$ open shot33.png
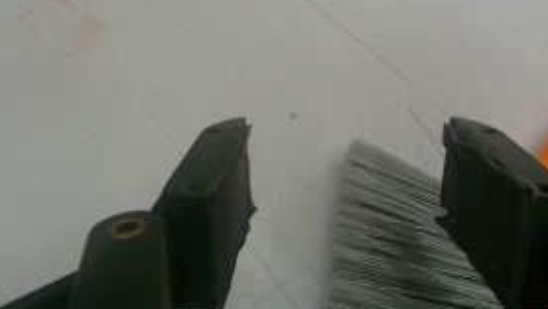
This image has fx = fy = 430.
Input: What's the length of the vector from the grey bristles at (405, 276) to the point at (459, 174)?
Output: approx. 6.5cm
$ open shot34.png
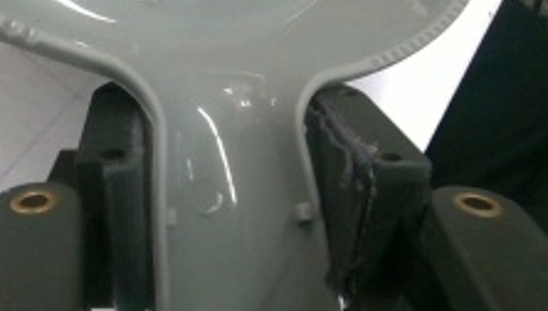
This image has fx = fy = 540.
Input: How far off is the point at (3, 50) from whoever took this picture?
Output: approx. 15.0cm
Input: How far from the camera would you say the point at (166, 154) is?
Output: approx. 9.2cm
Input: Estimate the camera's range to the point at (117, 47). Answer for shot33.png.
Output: approx. 20.7cm
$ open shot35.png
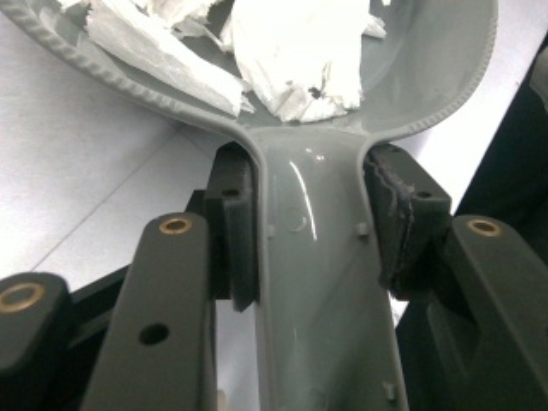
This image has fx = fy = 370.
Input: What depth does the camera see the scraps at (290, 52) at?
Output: approx. 11.0cm
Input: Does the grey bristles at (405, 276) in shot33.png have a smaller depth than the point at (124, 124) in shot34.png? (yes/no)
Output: no
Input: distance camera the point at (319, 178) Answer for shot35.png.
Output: approx. 9.3cm
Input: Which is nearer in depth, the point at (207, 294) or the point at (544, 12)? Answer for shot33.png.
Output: the point at (207, 294)
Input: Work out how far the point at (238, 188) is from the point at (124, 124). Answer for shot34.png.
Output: approx. 2.3cm
